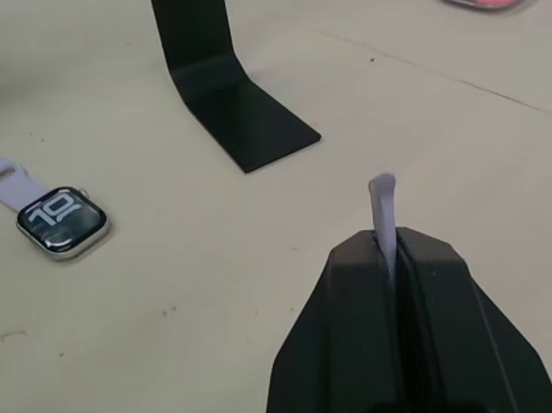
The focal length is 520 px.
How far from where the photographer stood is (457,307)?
6.7cm

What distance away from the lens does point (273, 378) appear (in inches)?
2.64

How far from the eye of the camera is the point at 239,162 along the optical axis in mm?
307

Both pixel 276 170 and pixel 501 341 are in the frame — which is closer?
pixel 501 341

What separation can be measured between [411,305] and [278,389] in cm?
2.1

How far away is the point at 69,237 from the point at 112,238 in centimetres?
2.1

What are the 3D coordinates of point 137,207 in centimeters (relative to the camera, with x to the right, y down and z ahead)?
(-7.5, 0.0, 29.2)

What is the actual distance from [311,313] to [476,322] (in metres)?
0.02

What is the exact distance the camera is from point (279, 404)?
2.50 inches

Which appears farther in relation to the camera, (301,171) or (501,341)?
(301,171)

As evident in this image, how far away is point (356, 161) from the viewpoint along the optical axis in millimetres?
300

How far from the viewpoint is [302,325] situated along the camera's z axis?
0.241 feet

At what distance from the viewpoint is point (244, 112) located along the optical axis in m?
0.35

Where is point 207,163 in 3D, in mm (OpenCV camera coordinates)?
(-40, -26, 315)

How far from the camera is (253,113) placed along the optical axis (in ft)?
1.13

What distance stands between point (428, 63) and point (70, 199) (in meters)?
0.26

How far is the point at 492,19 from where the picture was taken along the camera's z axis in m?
0.42

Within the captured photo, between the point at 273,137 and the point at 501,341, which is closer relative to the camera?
the point at 501,341

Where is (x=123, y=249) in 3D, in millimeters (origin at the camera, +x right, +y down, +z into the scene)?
(-76, 21, 269)

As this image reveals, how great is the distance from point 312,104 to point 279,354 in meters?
0.30
